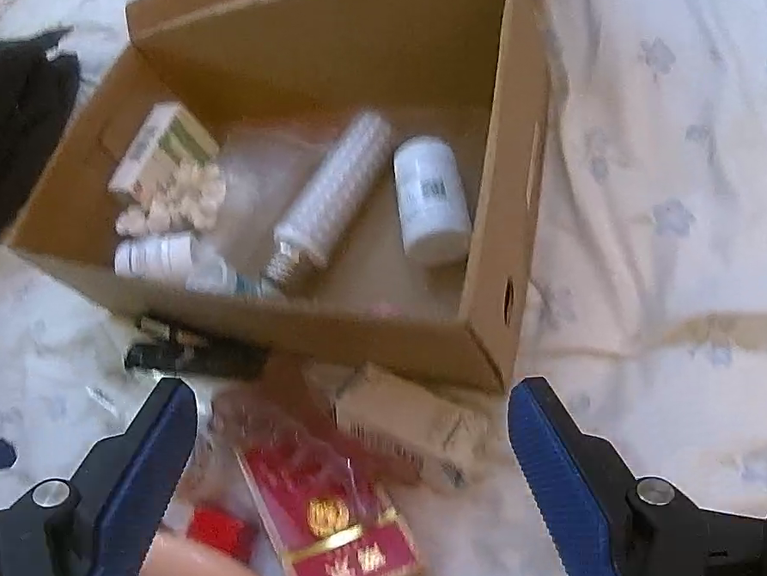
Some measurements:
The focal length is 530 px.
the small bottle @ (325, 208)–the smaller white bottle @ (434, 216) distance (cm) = 6.1
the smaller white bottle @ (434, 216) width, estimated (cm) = 3.2
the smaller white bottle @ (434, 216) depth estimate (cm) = 24.1
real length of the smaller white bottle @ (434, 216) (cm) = 6.5
